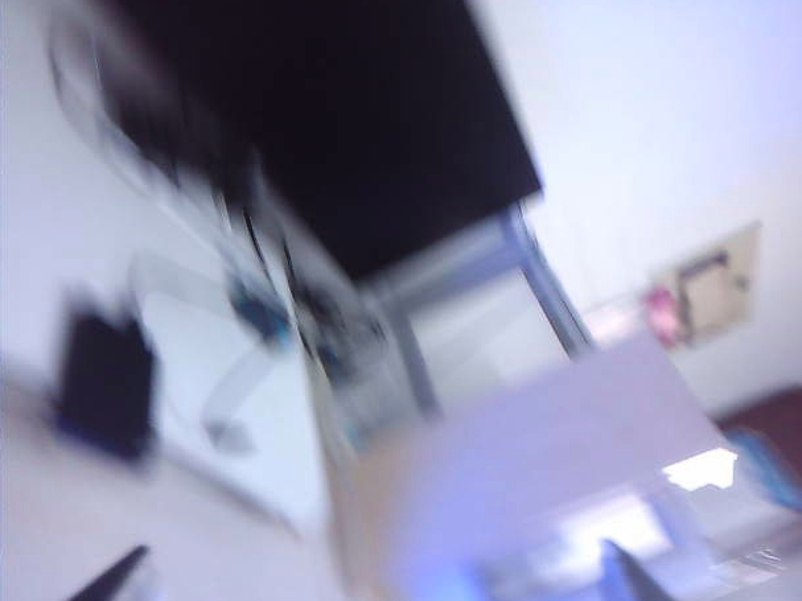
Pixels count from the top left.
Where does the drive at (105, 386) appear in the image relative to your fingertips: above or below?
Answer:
Above.
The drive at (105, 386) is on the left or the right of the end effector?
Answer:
Left.
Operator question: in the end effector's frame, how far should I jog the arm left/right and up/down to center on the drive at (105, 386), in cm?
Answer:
Left by 21.7 cm and down by 16.4 cm.
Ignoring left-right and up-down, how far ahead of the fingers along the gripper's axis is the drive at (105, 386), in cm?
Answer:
26.9 cm.
